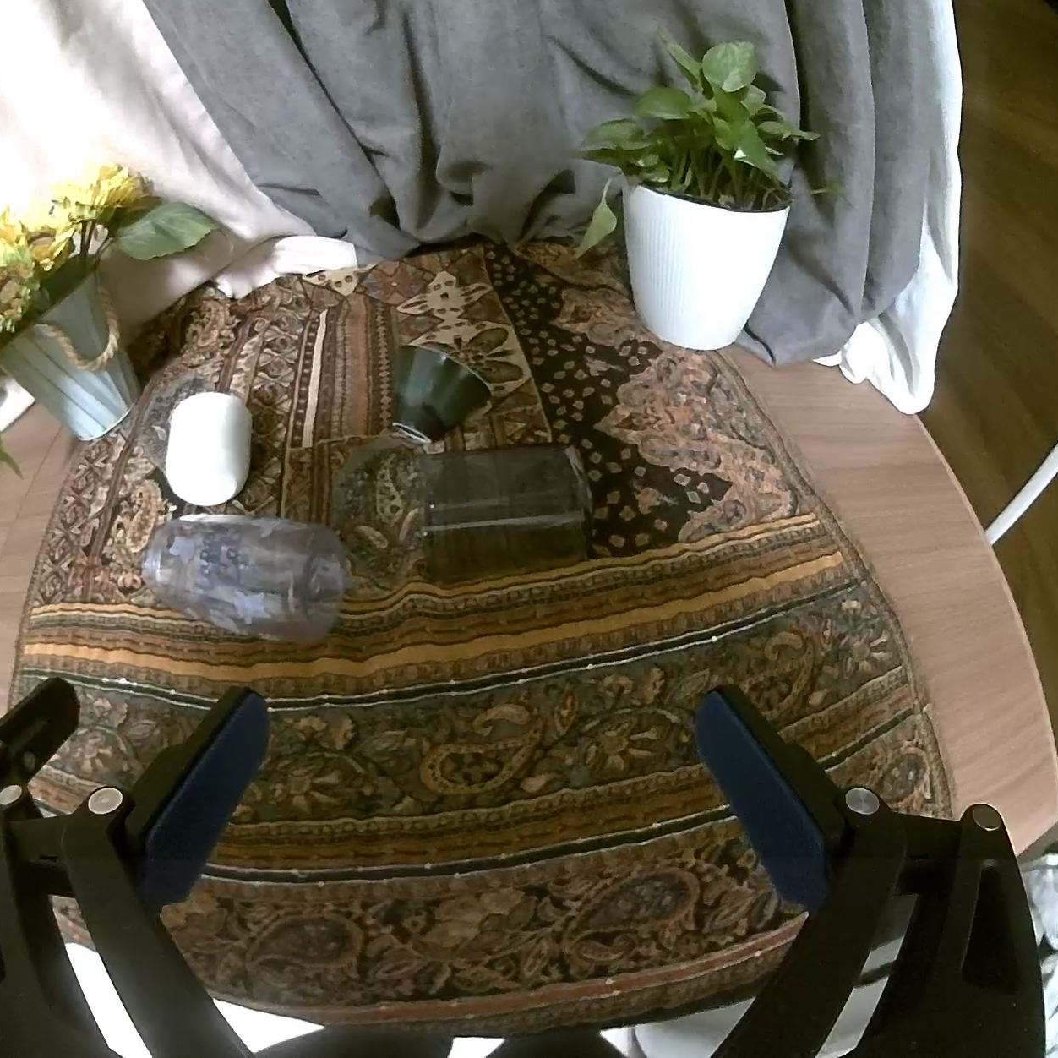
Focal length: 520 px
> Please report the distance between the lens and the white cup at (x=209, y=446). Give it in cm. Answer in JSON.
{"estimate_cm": 33.6}
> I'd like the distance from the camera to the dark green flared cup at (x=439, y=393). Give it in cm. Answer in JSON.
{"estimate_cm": 34.8}
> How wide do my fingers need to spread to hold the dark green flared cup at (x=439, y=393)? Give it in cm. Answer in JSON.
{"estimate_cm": 6.8}
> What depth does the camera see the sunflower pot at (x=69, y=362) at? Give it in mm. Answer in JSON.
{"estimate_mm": 360}
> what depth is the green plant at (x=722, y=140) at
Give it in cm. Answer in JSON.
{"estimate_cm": 24.7}
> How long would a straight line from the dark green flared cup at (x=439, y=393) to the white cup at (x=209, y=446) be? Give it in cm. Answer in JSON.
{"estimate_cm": 17.1}
